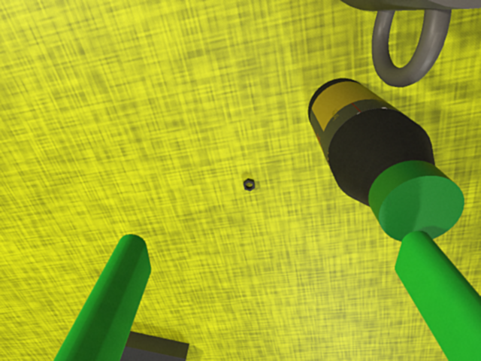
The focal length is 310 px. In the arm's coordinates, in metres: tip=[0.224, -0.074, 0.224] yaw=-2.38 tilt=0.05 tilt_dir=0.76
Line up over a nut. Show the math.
Nut: pixel (247, 187)
Spot straight below the gripper: (267, 127)
Gap right in the image ≈ -0.016 m
Gap up in the image ≈ -0.054 m
Image right, in the arm's axes = (cos(yaw), sin(yaw)) = (cos(-2.38), sin(-2.38)) = (-0.724, -0.690)
Image up, in the arm's axes = (-sin(yaw), cos(yaw)) = (0.690, -0.724)
Move = gap right · image right + gap up · image up = -0.016 · (-0.724, -0.690) + (-0.054) · (0.690, -0.724) = (-0.026, 0.050) m
New position = tip + move = (0.224, -0.074) + (-0.026, 0.050) = (0.198, -0.024) m
Length of the move = √((-0.026)² + 0.050²) = 0.056 m
Lined up before the move (within 0.02 m)? 0.056 ≥ 0.02, so no
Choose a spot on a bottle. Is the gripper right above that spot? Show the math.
Bottle: pixel (383, 160)
Spot straight below the gripper: (267, 127)
Gap right in the image ≈ 0.046 m
Gap up in the image ≈ 0.027 m, after correcting for the viewing angle (in raw pixels, the point is below the landing spot)
Image right, in the arm's axes = (cos(yaw), sin(yaw)) = (cos(-2.38), sin(-2.38)) = (-0.724, -0.690)
Image up, in the arm's axes = (-sin(yaw), cos(yaw)) = (0.690, -0.724)
Move = gap right · image right + gap up · image up = 0.046 · (-0.724, -0.690) + 0.027 · (0.690, -0.724) = (-0.015, -0.051) m
New position = tip + move = (0.224, -0.074) + (-0.015, -0.051) = (0.209, -0.125) m
Length of the move = √((-0.015)² + (-0.051)²) = 0.053 m
Lined up (within 0.02 m)? 0.053 ≥ 0.02, so no
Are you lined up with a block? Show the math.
Block: pixel (153, 348)
Spot straight below the gripper: (267, 127)
Gap right in the image ≈ -0.131 m
Gap up in the image ≈ -0.269 m
Image right, in the arm's axes = (cos(yaw), sin(yaw)) = (cos(-2.38), sin(-2.38)) = (-0.724, -0.690)
Image up, in the arm's axes = (-sin(yaw), cos(yaw)) = (0.690, -0.724)
Move = gap right · image right + gap up · image up = -0.131 · (-0.724, -0.690) + (-0.269) · (0.690, -0.724) = (-0.091, 0.285) m
New position = tip + move = (0.224, -0.074) + (-0.091, 0.285) = (0.133, 0.211) m
Length of the move = √((-0.091)² + 0.285²) = 0.299 m
Lined up (within 0.02 m)? 0.299 ≥ 0.02, so no
